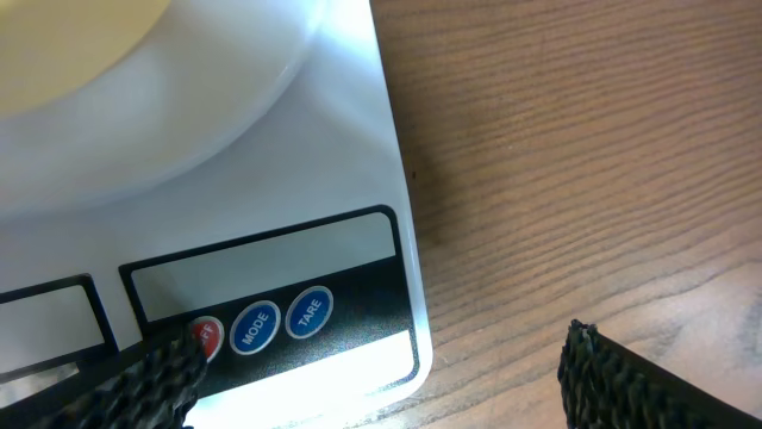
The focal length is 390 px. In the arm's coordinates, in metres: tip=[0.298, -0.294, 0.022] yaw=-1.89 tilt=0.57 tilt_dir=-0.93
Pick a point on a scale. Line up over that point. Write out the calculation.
Scale: pixel (257, 250)
Going straight down, the gripper lands at: (362, 334)
Error right in the picture ≈ -0.028 m
Error up in the picture ≈ 0.024 m
Picture right, in the arm's axes = (cos(yaw), sin(yaw)) = (cos(-1.89), sin(-1.89)) = (-0.314, -0.949)
Picture up, in the arm's axes = (-sin(yaw), cos(yaw)) = (0.949, -0.314)
Move = error right × picture right + error up × picture up = -0.028 × (-0.314, -0.949) + 0.024 × (0.949, -0.314) = (0.032, 0.019) m
Target = tip + move = (0.298, -0.294) + (0.032, 0.019) = (0.330, -0.275) m
Length of the move = √(0.032² + 0.019²) = 0.037 m
Lined up already (within 0.02 m)? 0.037 ≥ 0.02, so no
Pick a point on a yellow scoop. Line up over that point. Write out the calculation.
Yellow scoop: pixel (67, 37)
Going straight down, the gripper lands at: (362, 334)
Error right in the picture ≈ -0.060 m
Error up in the picture ≈ 0.063 m
Picture right, in the arm's axes = (cos(yaw), sin(yaw)) = (cos(-1.89), sin(-1.89)) = (-0.314, -0.949)
Picture up, in the arm's axes = (-sin(yaw), cos(yaw)) = (0.949, -0.314)
Move = error right × picture right + error up × picture up = -0.060 × (-0.314, -0.949) + 0.063 × (0.949, -0.314) = (0.079, 0.037) m
Target = tip + move = (0.298, -0.294) + (0.079, 0.037) = (0.377, -0.257) m
Length of the move = √(0.079² + 0.037²) = 0.087 m
Lined up already (within 0.02 m)? 0.087 ≥ 0.02, so no
